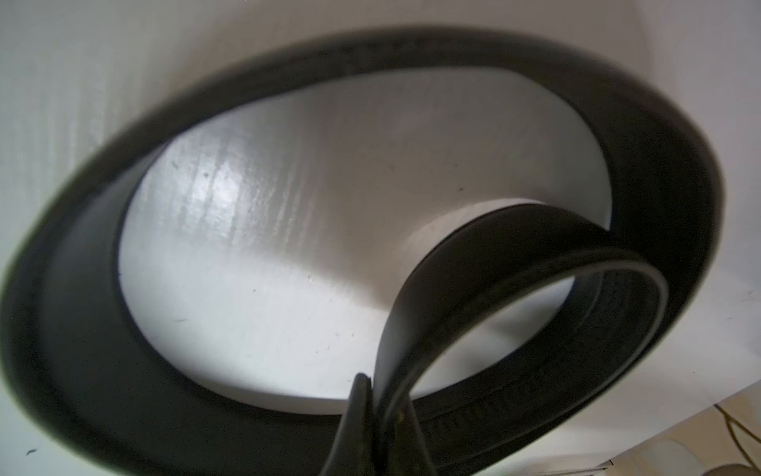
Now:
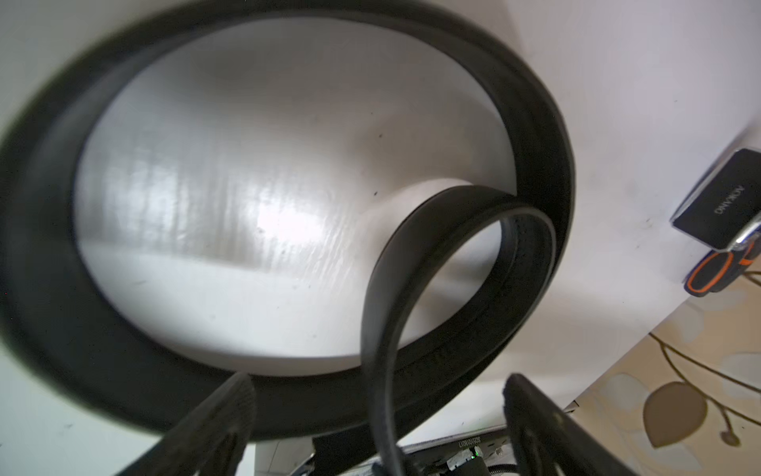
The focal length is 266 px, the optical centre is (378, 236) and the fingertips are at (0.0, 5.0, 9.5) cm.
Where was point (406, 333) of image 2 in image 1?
[422, 384]
